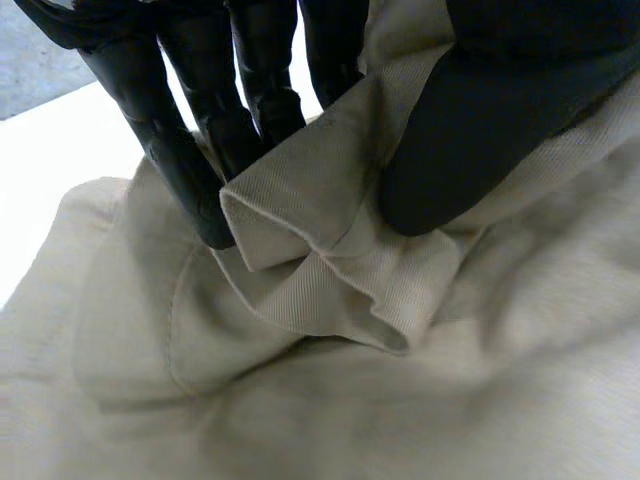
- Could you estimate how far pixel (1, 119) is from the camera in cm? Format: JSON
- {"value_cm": 48.7}
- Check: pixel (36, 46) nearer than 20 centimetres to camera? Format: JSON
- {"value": false}
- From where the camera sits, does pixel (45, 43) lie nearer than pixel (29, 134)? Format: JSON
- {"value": false}
